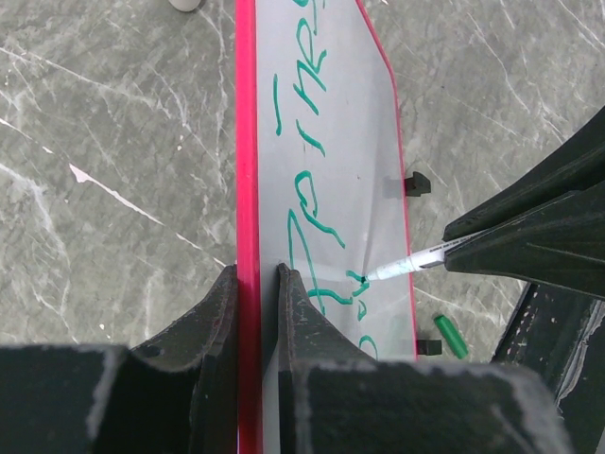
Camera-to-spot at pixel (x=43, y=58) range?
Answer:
around 14.5 inches
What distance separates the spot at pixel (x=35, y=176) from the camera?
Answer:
around 13.7 inches
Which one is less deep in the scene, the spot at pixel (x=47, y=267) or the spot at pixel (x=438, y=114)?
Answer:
the spot at pixel (x=47, y=267)
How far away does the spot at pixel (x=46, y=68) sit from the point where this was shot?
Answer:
around 14.5 inches
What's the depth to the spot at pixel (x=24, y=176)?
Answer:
around 13.6 inches
